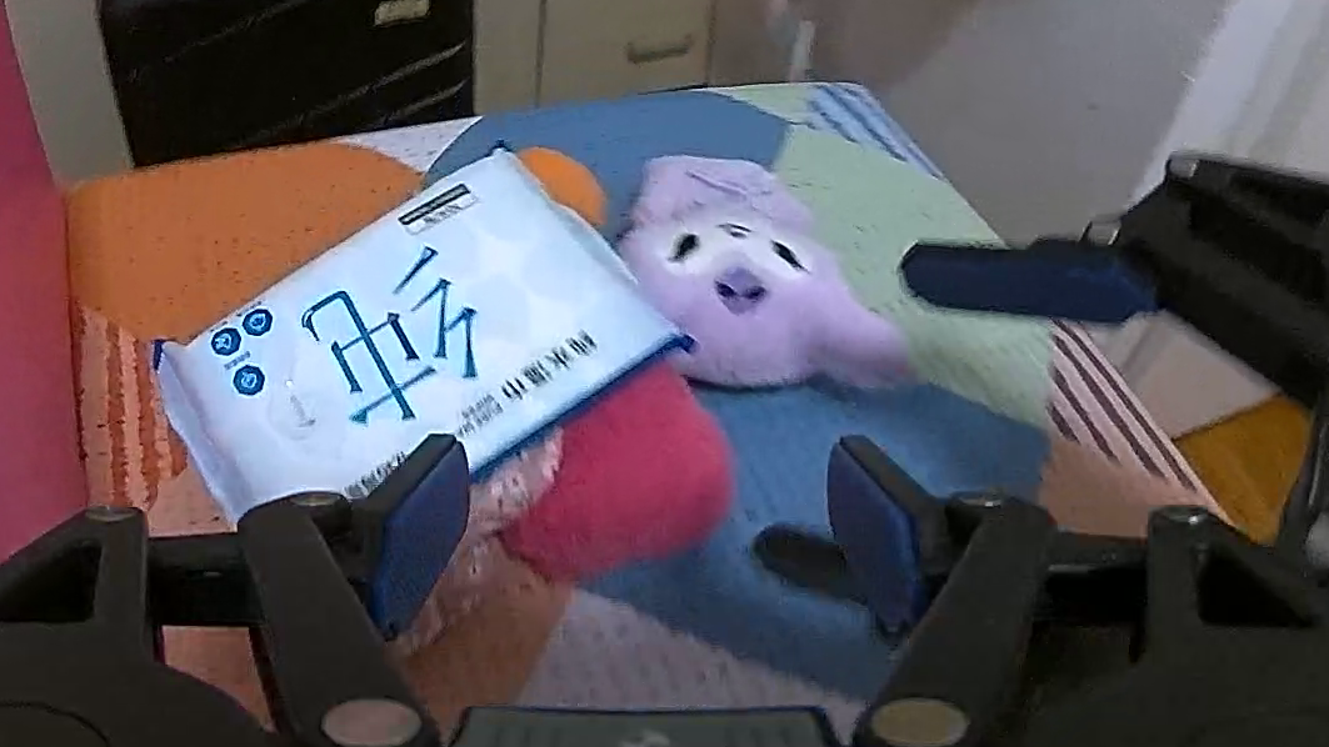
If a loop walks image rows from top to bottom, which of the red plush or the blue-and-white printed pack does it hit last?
The red plush.
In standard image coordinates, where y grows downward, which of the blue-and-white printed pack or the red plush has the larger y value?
The red plush.
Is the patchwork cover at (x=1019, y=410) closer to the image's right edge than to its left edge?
Yes.
